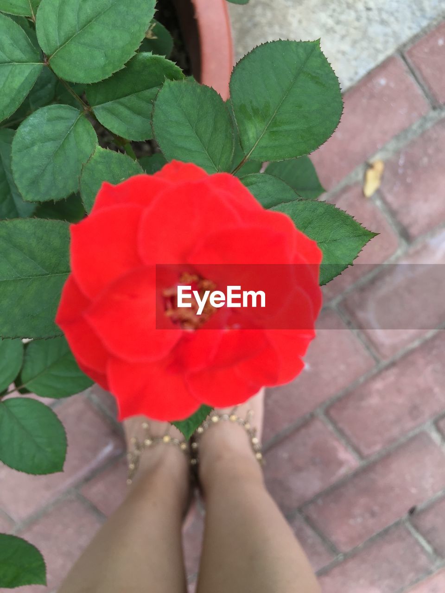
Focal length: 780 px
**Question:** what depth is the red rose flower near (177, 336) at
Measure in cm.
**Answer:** About 24.8 cm.

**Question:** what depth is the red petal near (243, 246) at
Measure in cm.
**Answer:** About 24.7 cm.

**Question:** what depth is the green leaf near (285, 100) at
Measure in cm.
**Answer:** About 30.5 cm.

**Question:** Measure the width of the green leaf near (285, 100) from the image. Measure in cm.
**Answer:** About 4.4 cm.

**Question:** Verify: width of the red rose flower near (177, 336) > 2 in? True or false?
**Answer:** True

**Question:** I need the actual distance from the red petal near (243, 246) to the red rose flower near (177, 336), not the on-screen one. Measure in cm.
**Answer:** I'd say 3.5 cm.

